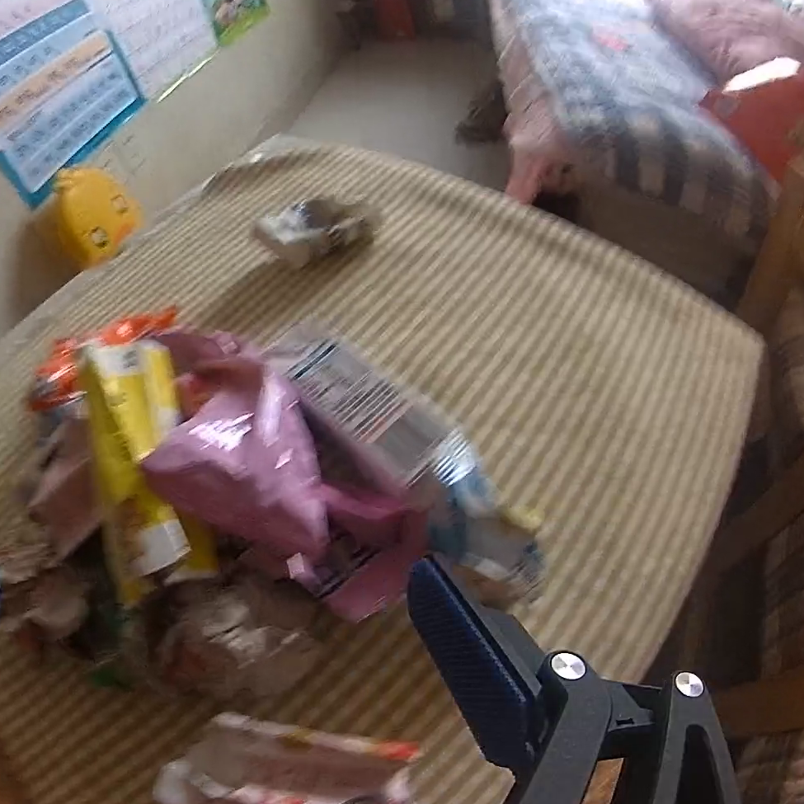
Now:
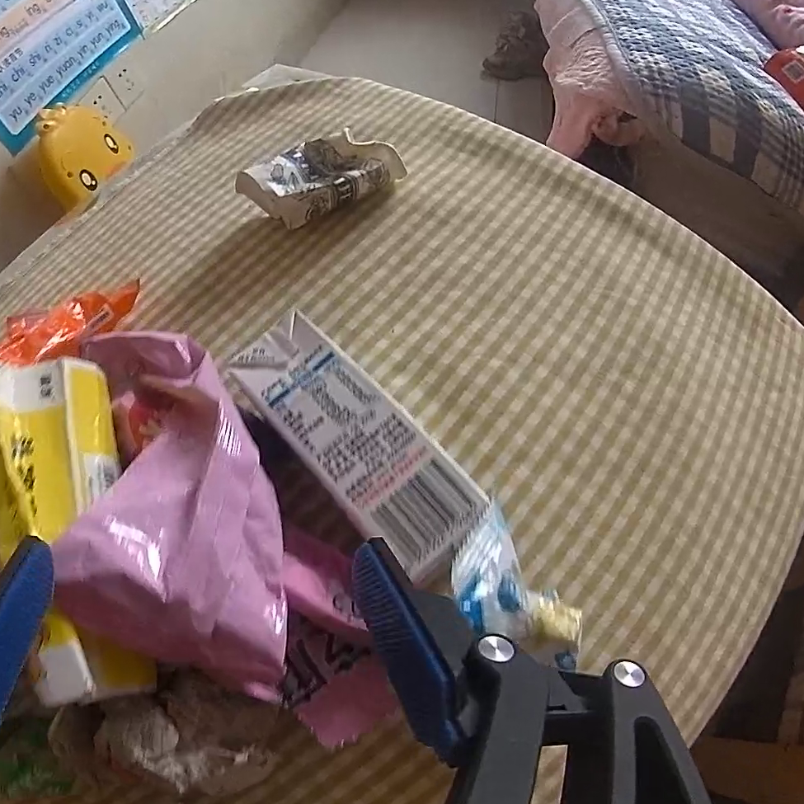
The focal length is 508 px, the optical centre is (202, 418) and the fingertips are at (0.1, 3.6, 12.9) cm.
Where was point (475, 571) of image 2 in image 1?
[448, 466]
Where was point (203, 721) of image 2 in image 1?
[260, 606]
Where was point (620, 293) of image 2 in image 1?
[557, 302]
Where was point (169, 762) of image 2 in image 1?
[235, 635]
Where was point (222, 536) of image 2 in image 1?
[275, 443]
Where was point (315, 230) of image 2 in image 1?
[314, 269]
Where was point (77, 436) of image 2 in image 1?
[155, 395]
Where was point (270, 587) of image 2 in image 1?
[311, 484]
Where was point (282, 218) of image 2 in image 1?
[288, 259]
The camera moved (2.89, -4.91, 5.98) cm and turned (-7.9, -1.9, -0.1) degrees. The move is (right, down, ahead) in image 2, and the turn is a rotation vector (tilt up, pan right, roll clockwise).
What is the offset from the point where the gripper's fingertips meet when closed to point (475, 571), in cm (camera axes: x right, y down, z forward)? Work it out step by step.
Match in image 1: (448, 466)
Lens distortion: too large to triangulate
Depth by eye ~ 12.8 cm
Right of the camera ~ 8.0 cm
Down from the camera ~ 4.5 cm
From the fingertips = (right, down, depth) - fingertips = (8.0, 4.5, 12.8) - (0.1, 3.6, 12.9) = (7.9, 0.9, -0.1) cm
If I closed now, would that point be between the fingertips? no
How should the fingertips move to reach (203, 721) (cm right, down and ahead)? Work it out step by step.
Match in image 1: (260, 606)
Lens distortion: too large to triangulate
Depth by eye ~ 14.3 cm
Right of the camera ~ 0.0 cm
Down from the camera ~ 9.8 cm
From the fingertips = (right, down, depth) - fingertips = (0.0, 9.8, 14.3) - (0.1, 3.6, 12.9) = (-0.1, 6.2, 1.4) cm
If I closed now, would that point be between the fingertips? no
